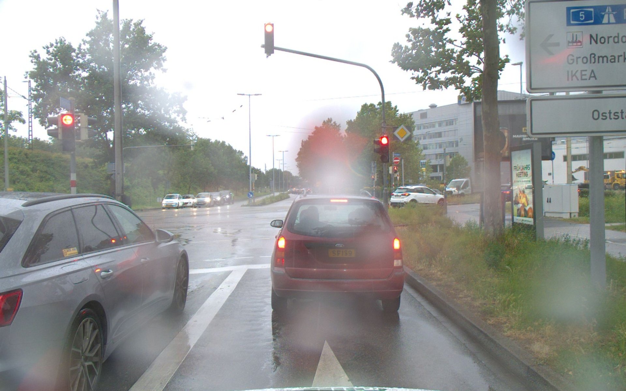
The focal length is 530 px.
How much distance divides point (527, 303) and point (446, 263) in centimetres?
298

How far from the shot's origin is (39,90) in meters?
60.3

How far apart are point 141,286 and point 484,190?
456cm

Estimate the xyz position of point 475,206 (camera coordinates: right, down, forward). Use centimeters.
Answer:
(213, 18, 710)

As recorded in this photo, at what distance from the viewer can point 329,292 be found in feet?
19.7

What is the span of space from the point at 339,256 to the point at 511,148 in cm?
284

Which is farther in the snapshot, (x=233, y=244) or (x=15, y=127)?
(x=15, y=127)

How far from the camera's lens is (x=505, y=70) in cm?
699

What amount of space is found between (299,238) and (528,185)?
315 centimetres

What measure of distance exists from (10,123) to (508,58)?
47.2 m

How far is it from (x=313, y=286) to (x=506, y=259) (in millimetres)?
4735

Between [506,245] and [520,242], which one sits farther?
[520,242]

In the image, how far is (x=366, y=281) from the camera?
6.03 metres

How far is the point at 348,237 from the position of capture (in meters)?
6.10

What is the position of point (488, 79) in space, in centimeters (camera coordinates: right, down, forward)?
(228, -144, 705)

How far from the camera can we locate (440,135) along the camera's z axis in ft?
23.8

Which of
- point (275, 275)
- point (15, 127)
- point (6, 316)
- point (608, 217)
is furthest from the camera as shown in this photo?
point (15, 127)

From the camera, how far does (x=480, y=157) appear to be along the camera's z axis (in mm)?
7095

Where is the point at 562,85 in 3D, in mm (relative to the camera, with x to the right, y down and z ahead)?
(3140, -1302, 6750)

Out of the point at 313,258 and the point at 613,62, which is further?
the point at 613,62

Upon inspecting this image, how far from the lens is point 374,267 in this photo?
6.05 m

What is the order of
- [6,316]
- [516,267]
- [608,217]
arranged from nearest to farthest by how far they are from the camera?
[6,316]
[516,267]
[608,217]

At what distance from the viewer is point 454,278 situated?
8306 millimetres
